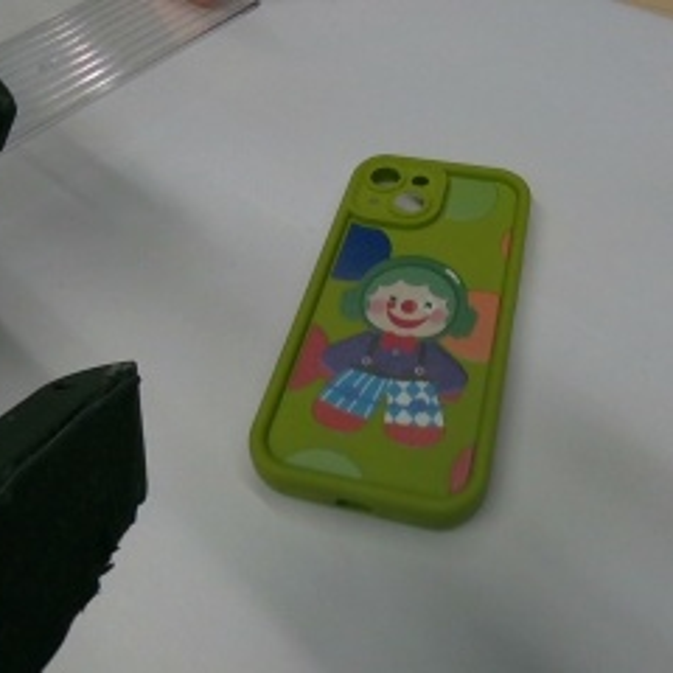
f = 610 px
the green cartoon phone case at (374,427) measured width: 75 mm.
